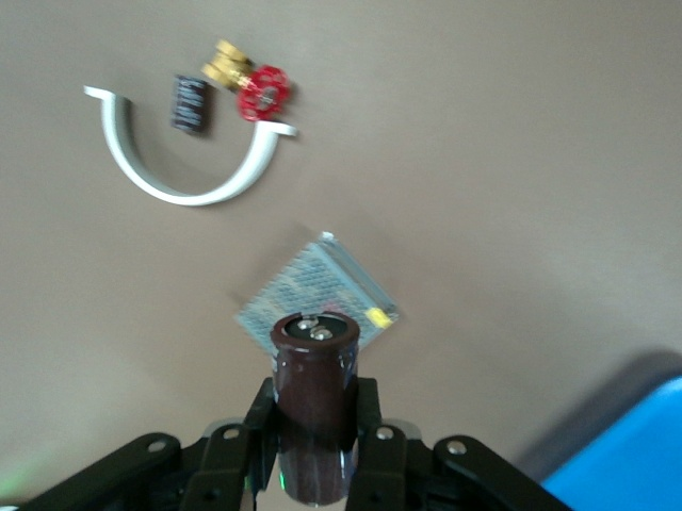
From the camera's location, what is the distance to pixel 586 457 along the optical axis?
37.1 centimetres

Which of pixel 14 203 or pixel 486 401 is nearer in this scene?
pixel 486 401

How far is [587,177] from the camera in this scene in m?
0.353

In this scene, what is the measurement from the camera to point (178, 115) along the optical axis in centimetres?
37.0

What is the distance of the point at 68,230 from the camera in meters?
0.442

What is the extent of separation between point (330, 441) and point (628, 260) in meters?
0.345

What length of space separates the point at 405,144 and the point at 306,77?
0.108m

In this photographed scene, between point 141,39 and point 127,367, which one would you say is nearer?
point 141,39

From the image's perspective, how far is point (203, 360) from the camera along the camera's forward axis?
450 mm

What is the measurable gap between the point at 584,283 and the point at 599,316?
0.114ft

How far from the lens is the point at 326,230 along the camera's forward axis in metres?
0.398

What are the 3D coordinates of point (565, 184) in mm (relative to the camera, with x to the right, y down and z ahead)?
(192, -66, 357)

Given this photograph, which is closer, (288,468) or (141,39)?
(288,468)

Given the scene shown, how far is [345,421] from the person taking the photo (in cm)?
14.1

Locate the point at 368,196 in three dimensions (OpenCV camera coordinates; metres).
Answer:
(0.022, -0.059, 0.385)

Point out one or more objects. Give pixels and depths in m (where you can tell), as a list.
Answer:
- white curved bracket [190,199]: 0.389 m
- red valve handle [261,91]: 0.341 m
- capacitor [314,351]: 0.131 m
- mesh metal box [318,290]

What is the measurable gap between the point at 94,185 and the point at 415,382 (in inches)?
15.28

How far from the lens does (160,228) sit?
1.393ft
